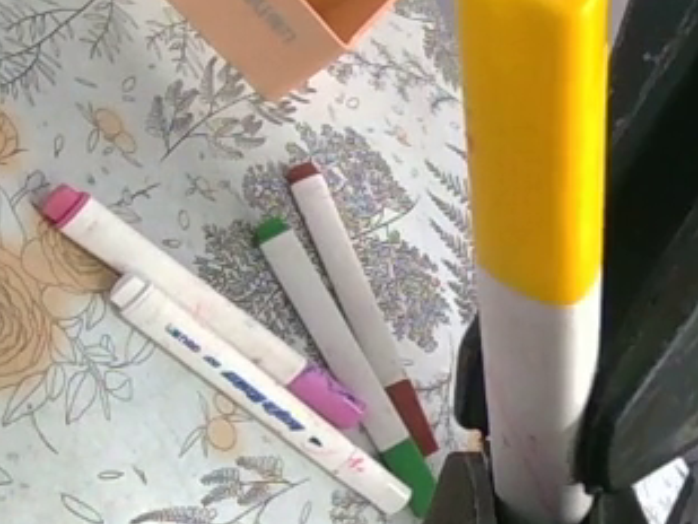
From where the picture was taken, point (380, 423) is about 0.358 metres away.
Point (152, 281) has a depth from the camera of 0.307 metres.
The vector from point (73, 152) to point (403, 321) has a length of 0.150 metres.
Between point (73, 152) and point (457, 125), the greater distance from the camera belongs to point (457, 125).
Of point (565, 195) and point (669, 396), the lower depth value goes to point (565, 195).
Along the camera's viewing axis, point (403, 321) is 0.413 metres out.
